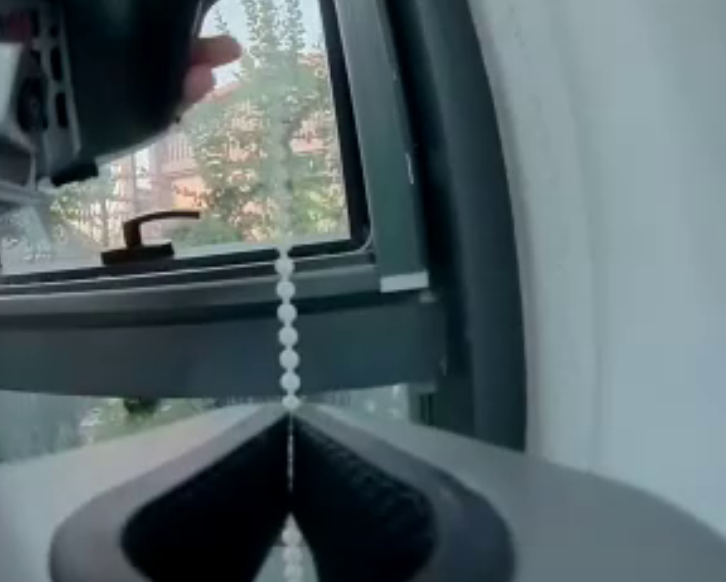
Operator: How far is the point at column 157, row 187 to the point at column 349, row 51? [centimeters] Round it.
Robot: Estimated: 36 cm.
Operator: How far is the point at column 553, row 129 to the point at column 397, row 187? [centimeters] Round it.
Robot: Estimated: 11 cm.
Operator: How far is the point at column 379, row 268 to the point at column 573, row 406? [centimeters] Round it.
Robot: Estimated: 14 cm.
Operator: What is the distance between the camera and the point at column 397, row 187? [centimeters] Round it.
Robot: Somewhere near 25 cm.
Operator: Need the farther of the point at column 157, row 187 and the point at column 573, row 406 from the camera.
Robot: The point at column 157, row 187 is the more distant one.
Operator: Along the viewing direction, how far away is the point at column 553, row 129? [centimeters] Round it.
Robot: 17 cm or so.
Operator: Can you tell how far the point at column 349, row 51 is from the camera? [centimeters] Round it.
Robot: Maybe 24 cm.
Operator: Please verify whether the lens is less than 30 cm from the point at column 502, row 102. True or false?
Robot: true
